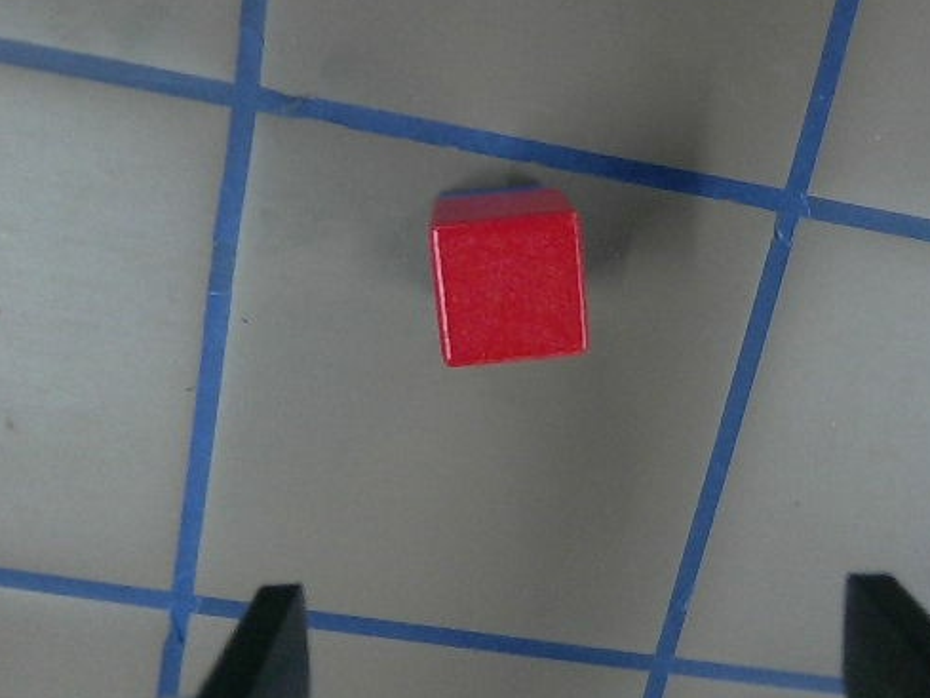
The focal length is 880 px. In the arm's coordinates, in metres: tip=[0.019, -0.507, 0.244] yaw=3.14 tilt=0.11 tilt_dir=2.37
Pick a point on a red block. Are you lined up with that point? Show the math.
Red block: pixel (506, 246)
Spot straight below the gripper: (503, 355)
Error right in the picture ≈ 0.002 m
Error up in the picture ≈ 0.041 m
Picture right, in the arm's axes = (cos(yaw), sin(yaw)) = (cos(3.14), sin(3.14)) = (-1.000, 0.002)
Picture up, in the arm's axes = (-sin(yaw), cos(yaw)) = (-0.002, -1.000)
Move = error right × picture right + error up × picture up = 0.002 × (-1.000, 0.002) + 0.041 × (-0.002, -1.000) = (-0.002, -0.041) m
New position = tip + move = (0.019, -0.507) + (-0.002, -0.041) = (0.017, -0.548) m
Length of the move = √((-0.002)² + (-0.041)²) = 0.041 m
Lined up (within 0.02 m)? 0.041 ≥ 0.02, so no
